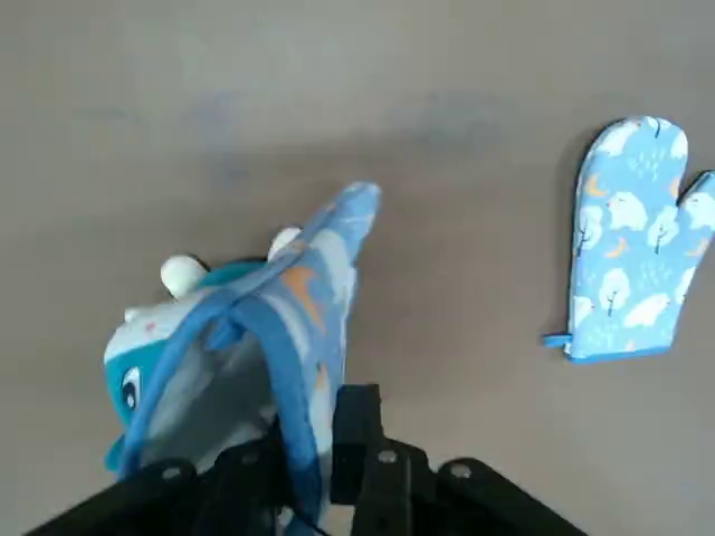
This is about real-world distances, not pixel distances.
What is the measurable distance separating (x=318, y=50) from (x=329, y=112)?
0.048 metres

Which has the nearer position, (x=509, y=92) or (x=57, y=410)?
(x=509, y=92)

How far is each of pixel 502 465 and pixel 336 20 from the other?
0.538 meters

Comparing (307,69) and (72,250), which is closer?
(307,69)

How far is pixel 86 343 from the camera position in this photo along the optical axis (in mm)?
419

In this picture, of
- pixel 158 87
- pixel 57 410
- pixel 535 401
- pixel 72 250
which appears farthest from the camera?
pixel 535 401

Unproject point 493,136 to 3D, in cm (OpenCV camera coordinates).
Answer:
(12.2, -12.6, 39.9)

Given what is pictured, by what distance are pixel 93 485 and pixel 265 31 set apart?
0.508 metres

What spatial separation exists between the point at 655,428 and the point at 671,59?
45.1 cm

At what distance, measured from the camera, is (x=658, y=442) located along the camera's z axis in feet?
1.897

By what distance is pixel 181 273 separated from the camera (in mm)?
384

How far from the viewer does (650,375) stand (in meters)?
0.533

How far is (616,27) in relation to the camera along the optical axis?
14.89 inches

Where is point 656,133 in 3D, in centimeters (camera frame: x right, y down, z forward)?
(27.3, -12.9, 39.6)

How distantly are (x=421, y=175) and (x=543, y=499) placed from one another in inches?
19.10

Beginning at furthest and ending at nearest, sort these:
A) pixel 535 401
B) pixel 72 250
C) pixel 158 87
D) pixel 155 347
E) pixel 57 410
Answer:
pixel 535 401
pixel 57 410
pixel 72 250
pixel 158 87
pixel 155 347

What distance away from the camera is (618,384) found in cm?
53.1

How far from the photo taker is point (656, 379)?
0.536 metres

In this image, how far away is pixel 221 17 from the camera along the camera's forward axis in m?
0.337

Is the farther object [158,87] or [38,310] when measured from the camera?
[38,310]

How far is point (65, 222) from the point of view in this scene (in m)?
0.376

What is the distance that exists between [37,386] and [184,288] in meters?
0.199

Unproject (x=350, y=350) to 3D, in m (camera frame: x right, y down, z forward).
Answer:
(-0.011, 0.082, 0.461)
